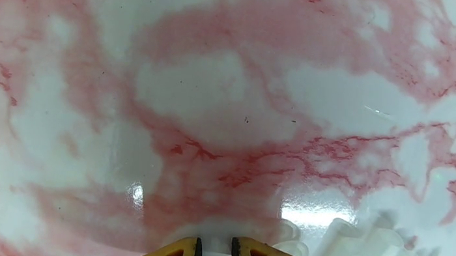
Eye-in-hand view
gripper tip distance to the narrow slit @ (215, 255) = 0.6 cm
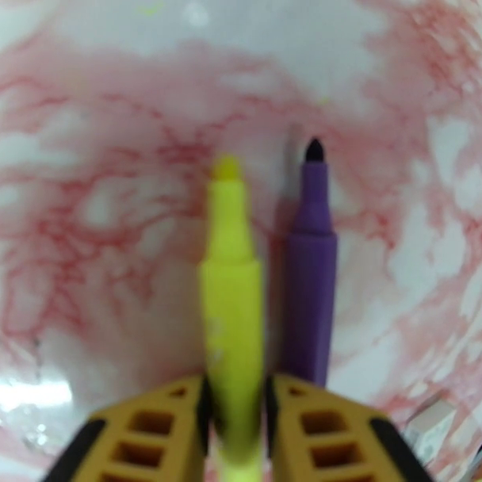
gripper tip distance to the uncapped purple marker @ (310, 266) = 4.2 cm
